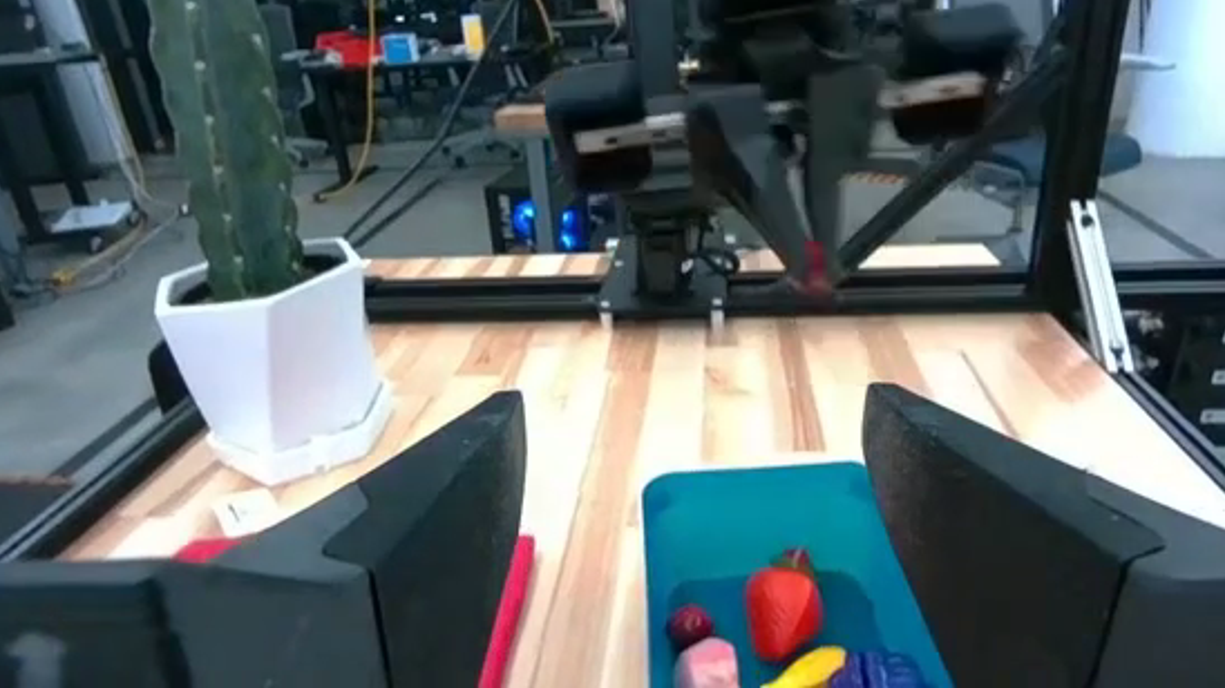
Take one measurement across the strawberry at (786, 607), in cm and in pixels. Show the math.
Real size ≈ 3.8 cm
Edge pixels: (746, 614), (821, 601)
Apparent size = sqrt((821 - 746)^2 + (614 - 601)^2) = 76 px
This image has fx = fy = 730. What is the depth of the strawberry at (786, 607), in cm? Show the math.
Distance = focal length * real size / apparent size = 730 * 3.8 / 76 = 36.5 cm
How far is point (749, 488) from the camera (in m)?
0.390
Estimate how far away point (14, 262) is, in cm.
307.3
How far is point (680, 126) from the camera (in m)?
0.317
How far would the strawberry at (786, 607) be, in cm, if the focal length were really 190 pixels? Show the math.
Distance = focal length * real size / apparent size = 190 * 3.8 / 76 = 9.5 cm
